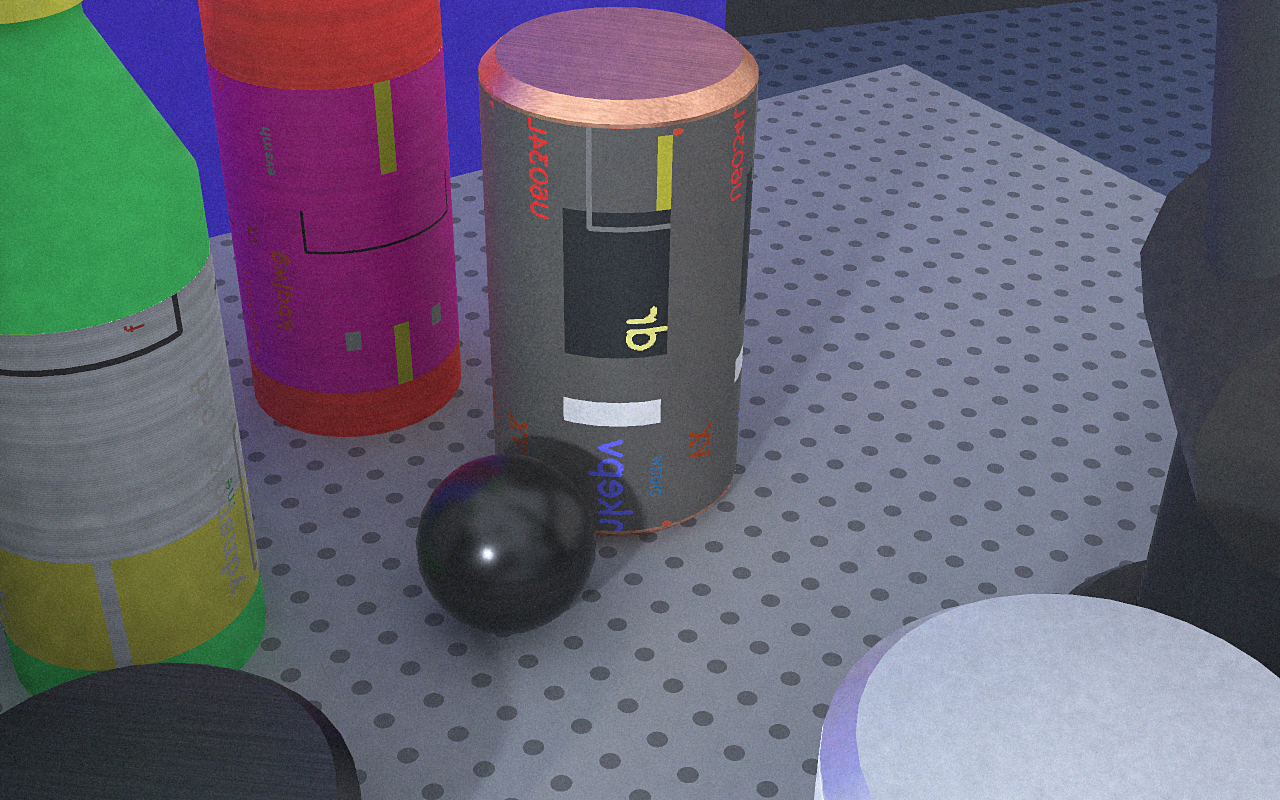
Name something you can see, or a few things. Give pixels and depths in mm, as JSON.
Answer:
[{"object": "ball", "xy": [506, 544], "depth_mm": 357}]

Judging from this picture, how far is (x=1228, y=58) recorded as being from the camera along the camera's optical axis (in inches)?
10.00

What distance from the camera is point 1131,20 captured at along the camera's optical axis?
2803 mm

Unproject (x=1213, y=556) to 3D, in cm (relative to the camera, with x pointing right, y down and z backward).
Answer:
(10.6, 2.9, -29.5)

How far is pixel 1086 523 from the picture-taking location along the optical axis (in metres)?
0.423

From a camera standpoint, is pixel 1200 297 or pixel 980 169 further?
pixel 980 169

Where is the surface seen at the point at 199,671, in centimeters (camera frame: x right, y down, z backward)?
(-8.9, 5.5, -32.2)

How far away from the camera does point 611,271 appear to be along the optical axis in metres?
0.367

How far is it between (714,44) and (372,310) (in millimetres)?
121

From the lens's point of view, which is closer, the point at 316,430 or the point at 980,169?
the point at 316,430

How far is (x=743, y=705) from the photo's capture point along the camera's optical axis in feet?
1.198

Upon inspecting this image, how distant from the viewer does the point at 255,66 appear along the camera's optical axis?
0.392 m

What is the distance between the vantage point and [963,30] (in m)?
2.750

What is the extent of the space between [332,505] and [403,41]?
123 millimetres

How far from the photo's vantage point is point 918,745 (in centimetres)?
18.9

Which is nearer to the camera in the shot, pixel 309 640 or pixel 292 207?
pixel 309 640

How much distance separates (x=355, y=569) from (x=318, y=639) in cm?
2.7

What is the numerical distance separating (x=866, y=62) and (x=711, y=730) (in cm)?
237.8
